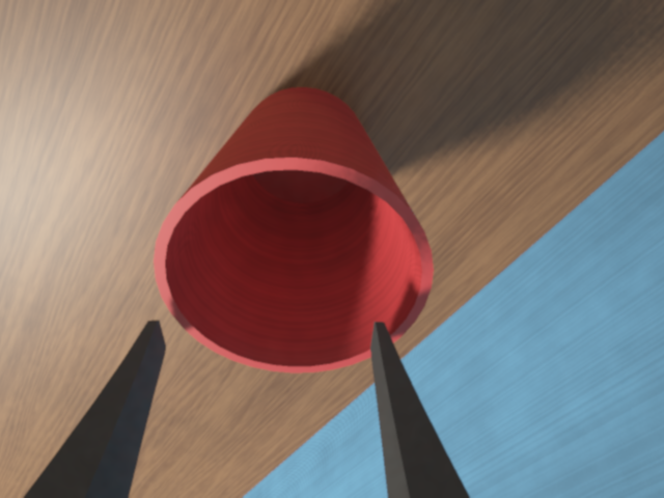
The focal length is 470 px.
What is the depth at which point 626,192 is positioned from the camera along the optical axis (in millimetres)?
353

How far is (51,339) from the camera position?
26.6 centimetres

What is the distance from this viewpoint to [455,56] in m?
0.178

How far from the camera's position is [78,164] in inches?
7.87

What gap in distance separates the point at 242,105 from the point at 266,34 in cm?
2.9

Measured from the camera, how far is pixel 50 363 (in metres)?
0.279

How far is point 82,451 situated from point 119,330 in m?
0.183

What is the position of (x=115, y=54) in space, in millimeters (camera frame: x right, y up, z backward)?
(-82, 74, -173)

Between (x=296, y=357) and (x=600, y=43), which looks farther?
(x=600, y=43)

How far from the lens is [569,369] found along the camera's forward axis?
1.070 feet

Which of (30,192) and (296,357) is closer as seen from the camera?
(296,357)

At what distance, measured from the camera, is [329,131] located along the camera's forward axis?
0.433 feet

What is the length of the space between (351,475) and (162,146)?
40.4 cm

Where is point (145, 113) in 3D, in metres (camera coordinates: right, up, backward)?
(-0.076, 0.056, -0.187)

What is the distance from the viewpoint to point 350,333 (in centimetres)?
15.4

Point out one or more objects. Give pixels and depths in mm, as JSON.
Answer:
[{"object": "cup", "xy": [294, 242], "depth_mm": 191}]

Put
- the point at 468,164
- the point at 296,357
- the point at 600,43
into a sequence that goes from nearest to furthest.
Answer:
the point at 296,357, the point at 600,43, the point at 468,164

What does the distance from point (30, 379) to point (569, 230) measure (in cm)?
40.4
